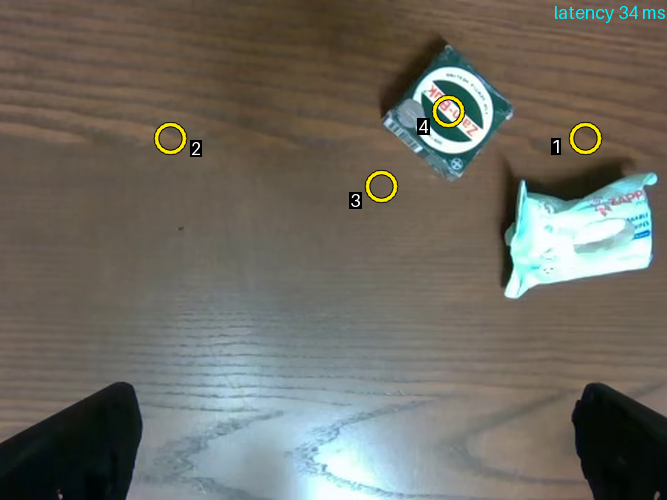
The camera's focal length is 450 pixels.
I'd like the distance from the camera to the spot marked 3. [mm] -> 316mm
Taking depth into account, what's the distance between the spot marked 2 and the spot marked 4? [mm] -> 183mm
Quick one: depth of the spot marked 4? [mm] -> 294mm
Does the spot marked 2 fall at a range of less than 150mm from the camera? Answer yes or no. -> no
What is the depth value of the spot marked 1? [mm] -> 330mm
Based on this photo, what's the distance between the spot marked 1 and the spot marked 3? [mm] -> 162mm
